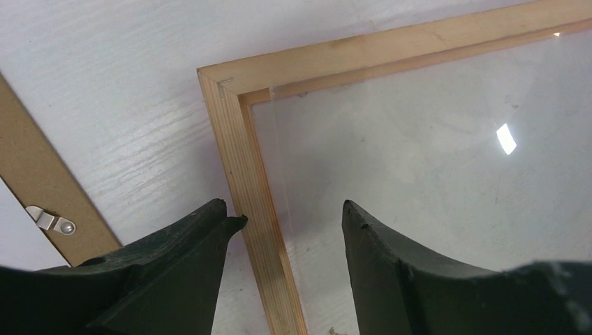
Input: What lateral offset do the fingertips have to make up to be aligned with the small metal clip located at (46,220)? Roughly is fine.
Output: Something like 4 in to the left.
